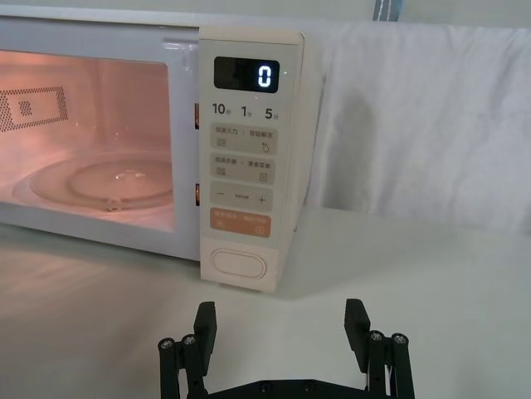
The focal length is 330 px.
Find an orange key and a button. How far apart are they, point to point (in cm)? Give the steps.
Orange key: pixel (241, 223), depth: about 30.6 cm
Button: pixel (239, 264), depth: about 32.6 cm
Offset in the image plane: about 4.3 cm
Depth offset = 32.6 - 30.6 = 2.0 cm
Distance = sqrt(offset in the image plane^2 + depth offset^2) = sqrt(4.3^2 + 2.0^2) = 4.7 cm
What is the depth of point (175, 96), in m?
0.272
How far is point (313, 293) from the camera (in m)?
0.358
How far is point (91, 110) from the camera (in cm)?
58.9
